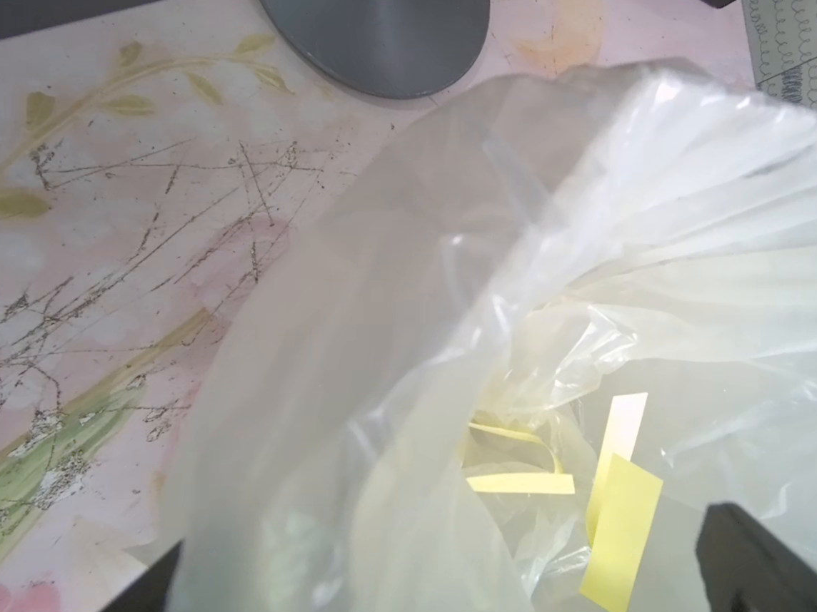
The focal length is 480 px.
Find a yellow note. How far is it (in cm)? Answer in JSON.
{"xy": [633, 488], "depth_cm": 21.5}
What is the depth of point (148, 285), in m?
0.290
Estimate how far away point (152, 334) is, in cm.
28.8
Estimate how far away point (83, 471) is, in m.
0.266
